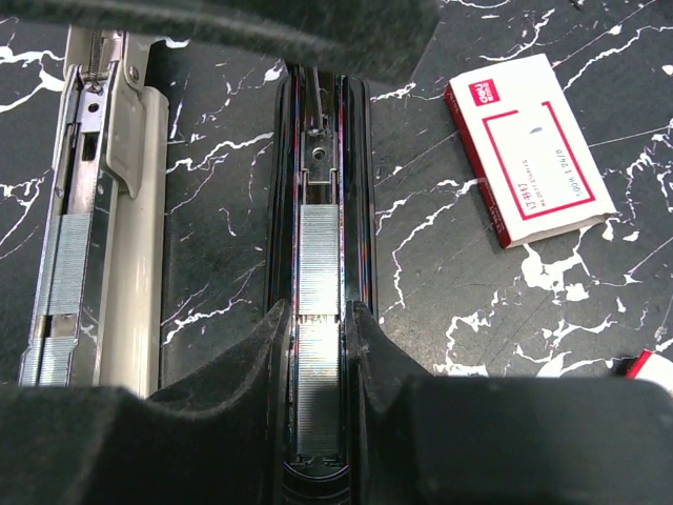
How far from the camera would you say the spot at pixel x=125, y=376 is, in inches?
6.0
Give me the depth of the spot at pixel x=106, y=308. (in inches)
6.2
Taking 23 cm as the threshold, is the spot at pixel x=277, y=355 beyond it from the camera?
no
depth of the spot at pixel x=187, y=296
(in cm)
17.0
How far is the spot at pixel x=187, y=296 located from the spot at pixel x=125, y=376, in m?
0.034
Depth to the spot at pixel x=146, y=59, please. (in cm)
18.6
